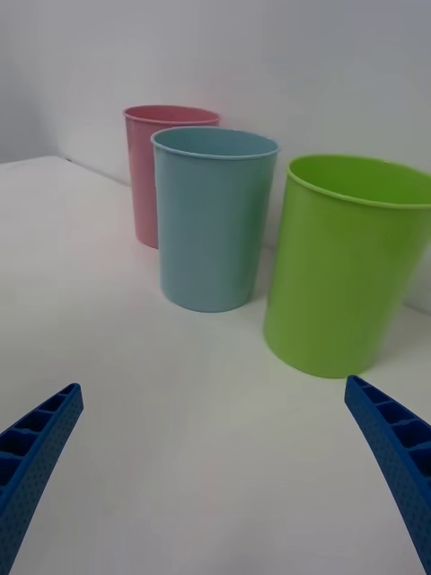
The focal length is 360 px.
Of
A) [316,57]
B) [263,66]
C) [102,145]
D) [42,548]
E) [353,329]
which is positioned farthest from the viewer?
[102,145]

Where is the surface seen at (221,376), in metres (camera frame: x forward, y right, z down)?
(0.413, 0.011, 0.101)

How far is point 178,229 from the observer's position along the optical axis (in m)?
0.452

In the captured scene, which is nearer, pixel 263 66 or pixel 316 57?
pixel 316 57

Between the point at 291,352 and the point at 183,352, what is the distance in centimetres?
13.2

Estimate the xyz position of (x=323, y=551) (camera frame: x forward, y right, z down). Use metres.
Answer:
(0.273, 0.088, 0.205)

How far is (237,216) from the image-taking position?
432mm

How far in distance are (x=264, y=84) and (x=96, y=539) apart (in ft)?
2.059

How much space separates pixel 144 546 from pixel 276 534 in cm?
10.5

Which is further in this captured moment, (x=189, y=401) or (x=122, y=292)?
(x=122, y=292)

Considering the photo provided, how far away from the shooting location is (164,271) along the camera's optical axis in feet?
1.688

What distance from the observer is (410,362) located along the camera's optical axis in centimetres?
44.9

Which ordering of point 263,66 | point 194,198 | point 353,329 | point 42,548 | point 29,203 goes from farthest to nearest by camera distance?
point 29,203, point 263,66, point 194,198, point 353,329, point 42,548

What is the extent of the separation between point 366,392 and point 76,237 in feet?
2.114

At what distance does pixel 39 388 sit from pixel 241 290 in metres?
0.284

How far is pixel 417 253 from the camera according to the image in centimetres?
32.9

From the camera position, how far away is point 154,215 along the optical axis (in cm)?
61.1

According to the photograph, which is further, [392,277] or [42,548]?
[392,277]

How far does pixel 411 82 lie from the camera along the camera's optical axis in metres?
0.439

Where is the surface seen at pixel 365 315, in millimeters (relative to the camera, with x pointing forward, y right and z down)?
(364, 159, 26)

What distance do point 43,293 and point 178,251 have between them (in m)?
0.220

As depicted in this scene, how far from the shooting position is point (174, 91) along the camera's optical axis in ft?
2.264

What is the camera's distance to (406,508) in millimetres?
92
